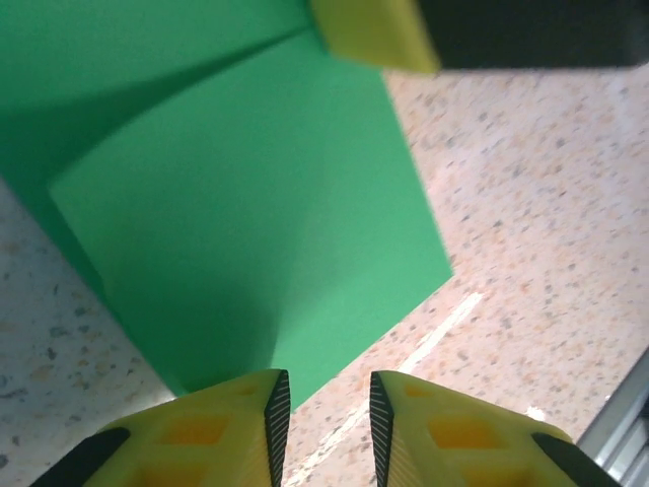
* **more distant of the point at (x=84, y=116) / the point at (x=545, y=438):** the point at (x=84, y=116)
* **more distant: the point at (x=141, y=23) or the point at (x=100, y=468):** the point at (x=141, y=23)
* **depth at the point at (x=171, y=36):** 87 mm
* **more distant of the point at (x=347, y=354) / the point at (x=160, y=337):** the point at (x=347, y=354)
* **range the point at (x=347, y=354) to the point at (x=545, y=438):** 71 mm
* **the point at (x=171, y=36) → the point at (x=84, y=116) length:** 26 mm
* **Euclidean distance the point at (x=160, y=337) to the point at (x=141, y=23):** 71 mm
